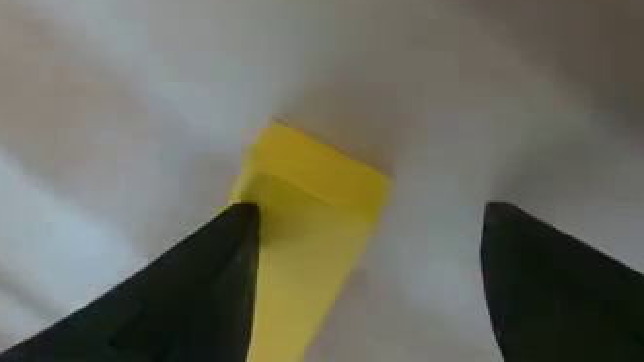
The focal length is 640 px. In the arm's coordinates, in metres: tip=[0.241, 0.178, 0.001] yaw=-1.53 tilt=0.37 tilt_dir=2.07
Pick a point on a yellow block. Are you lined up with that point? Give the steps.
Yellow block: pixel (308, 222)
Going straight down, the gripper lands at: (374, 231)
Offset right in the picture ≈ -0.010 m
Offset up in the picture ≈ 0.002 m
Picture right, in the arm's axes = (cos(yaw), sin(yaw)) = (cos(-1.53), sin(-1.53)) = (0.041, -0.999)
Picture up, in the arm's axes = (-sin(yaw), cos(yaw)) = (0.999, 0.041)
Move = offset right × picture right + offset up × picture up = -0.010 × (0.041, -0.999) + 0.002 × (0.999, 0.041) = (0.002, 0.010) m
Target = tip + move = (0.241, 0.178) + (0.002, 0.010) = (0.243, 0.188) m
Length of the move = √(0.002² + 0.010²) = 0.010 m
Lined up (within 0.02 m)? 0.010 < 0.02, so yes
